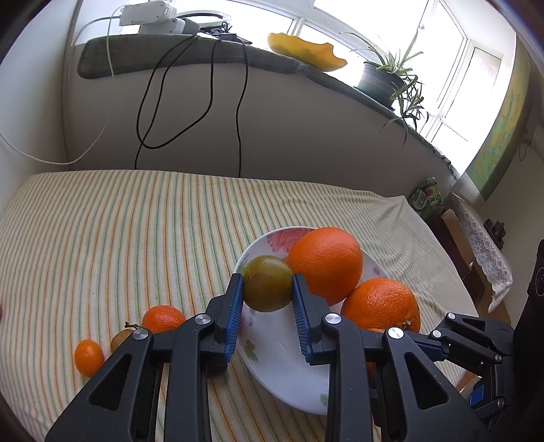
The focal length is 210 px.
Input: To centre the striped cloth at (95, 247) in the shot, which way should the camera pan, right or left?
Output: Left
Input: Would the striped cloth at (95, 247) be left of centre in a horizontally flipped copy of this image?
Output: No
